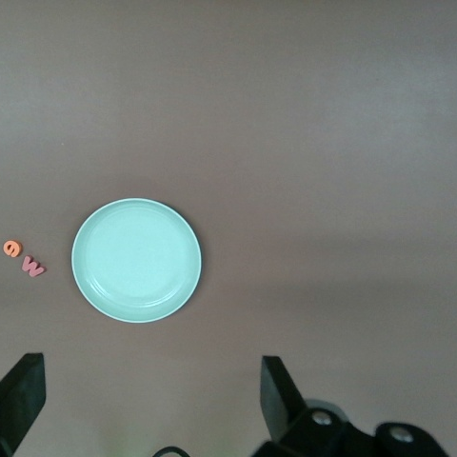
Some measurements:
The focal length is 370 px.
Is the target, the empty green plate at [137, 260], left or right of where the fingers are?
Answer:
left
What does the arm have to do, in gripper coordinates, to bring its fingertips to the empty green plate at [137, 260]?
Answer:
left by 2.1 inches, down by 1.5 inches and forward by 16.5 inches
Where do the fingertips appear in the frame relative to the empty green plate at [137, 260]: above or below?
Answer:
below
